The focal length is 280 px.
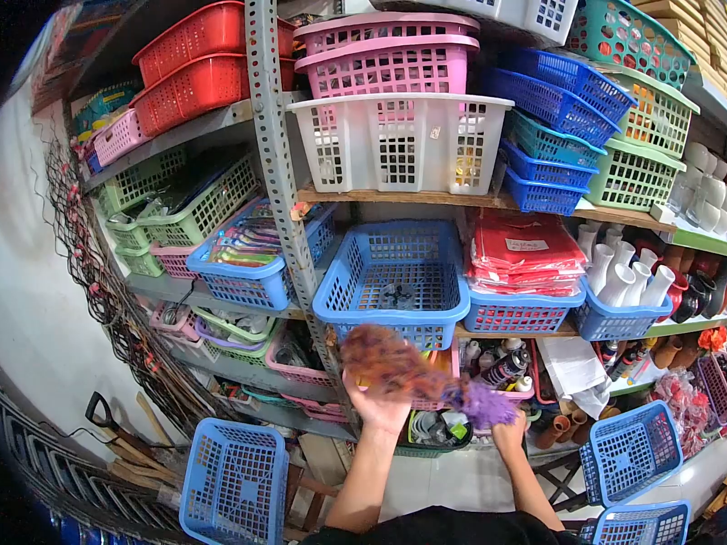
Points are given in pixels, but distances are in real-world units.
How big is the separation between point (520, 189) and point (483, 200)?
79 mm

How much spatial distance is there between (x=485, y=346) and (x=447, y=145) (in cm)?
75.1

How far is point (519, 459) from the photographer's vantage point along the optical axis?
0.355m

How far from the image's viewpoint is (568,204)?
34.0 cm

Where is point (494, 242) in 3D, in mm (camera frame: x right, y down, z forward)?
(294, -68, 578)

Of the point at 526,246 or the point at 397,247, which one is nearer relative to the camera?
the point at 526,246

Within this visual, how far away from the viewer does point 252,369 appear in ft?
3.371

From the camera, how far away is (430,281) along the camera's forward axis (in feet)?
2.579

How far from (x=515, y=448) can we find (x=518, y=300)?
0.307m

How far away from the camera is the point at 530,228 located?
59.4 centimetres

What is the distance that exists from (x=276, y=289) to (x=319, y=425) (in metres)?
1.083

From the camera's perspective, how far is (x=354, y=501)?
319 mm

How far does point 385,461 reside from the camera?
0.348 m

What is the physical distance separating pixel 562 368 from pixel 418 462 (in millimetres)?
976

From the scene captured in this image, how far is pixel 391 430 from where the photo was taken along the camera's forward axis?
14.16 inches

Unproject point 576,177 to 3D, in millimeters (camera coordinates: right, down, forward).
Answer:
(307, -142, 301)

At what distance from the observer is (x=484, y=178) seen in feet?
1.292

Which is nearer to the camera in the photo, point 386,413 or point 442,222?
point 386,413

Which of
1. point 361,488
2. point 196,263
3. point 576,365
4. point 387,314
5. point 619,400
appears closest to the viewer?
point 361,488

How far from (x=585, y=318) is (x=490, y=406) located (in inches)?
15.43

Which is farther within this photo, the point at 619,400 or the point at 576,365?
the point at 619,400

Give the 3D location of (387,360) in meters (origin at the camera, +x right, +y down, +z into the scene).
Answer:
(0.024, 0.093, 0.282)

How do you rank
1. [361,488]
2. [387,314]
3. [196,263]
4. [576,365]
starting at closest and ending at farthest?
[361,488], [387,314], [196,263], [576,365]
